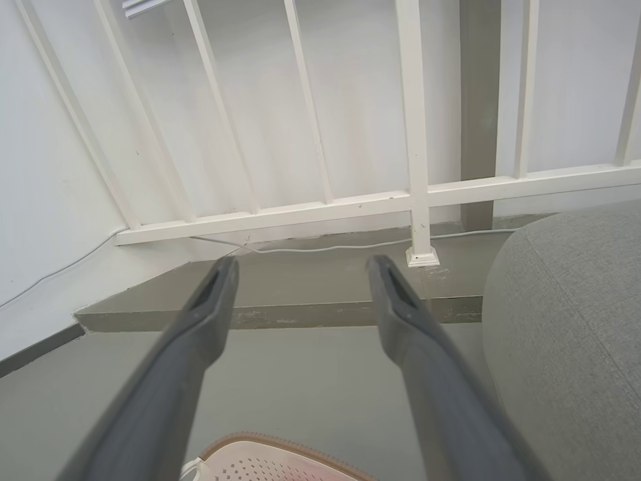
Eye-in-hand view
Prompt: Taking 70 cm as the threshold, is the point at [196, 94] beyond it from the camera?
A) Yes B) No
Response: A)

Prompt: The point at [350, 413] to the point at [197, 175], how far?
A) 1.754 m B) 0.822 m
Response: B)

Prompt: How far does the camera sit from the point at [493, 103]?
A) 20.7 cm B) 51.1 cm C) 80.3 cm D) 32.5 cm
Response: C)

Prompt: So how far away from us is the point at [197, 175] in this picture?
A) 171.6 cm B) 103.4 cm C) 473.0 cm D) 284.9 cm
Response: B)

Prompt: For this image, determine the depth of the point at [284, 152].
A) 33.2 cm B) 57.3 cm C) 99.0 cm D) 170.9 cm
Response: C)

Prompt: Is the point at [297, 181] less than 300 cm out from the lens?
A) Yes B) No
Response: A)

